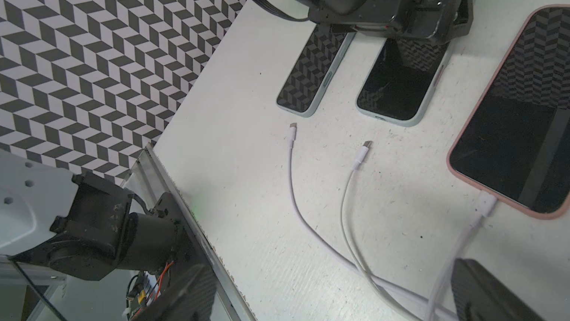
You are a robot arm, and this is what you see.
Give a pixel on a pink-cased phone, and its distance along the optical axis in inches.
<550, 112>, 7 inches
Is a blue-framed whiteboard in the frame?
No
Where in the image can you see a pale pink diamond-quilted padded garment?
Not visible
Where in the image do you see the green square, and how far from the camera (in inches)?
Not in frame
